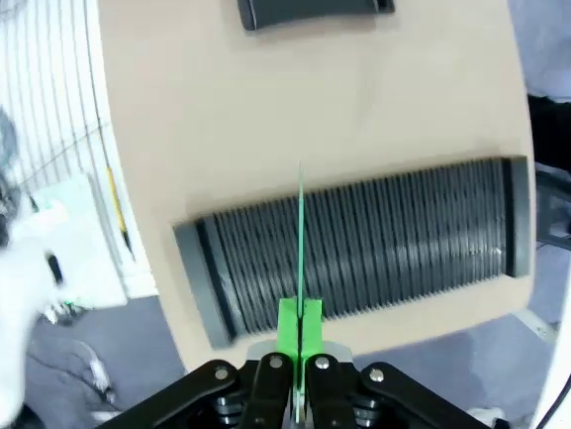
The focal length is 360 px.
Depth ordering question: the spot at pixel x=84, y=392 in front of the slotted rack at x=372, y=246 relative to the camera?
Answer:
No.
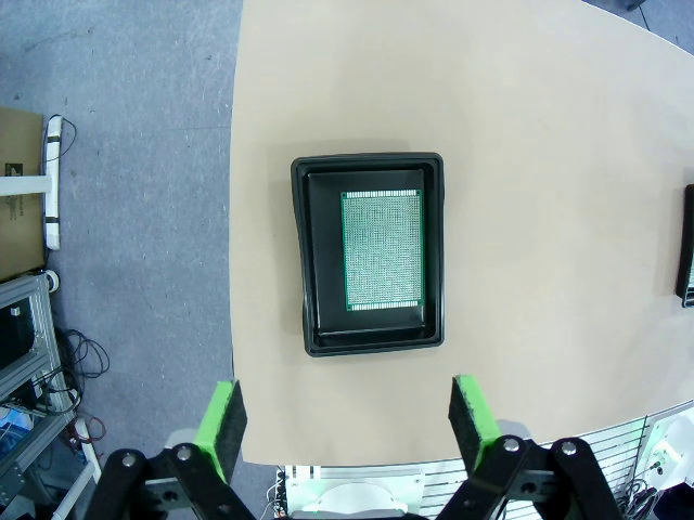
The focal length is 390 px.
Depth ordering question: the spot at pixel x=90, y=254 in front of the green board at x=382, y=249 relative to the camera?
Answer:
No.
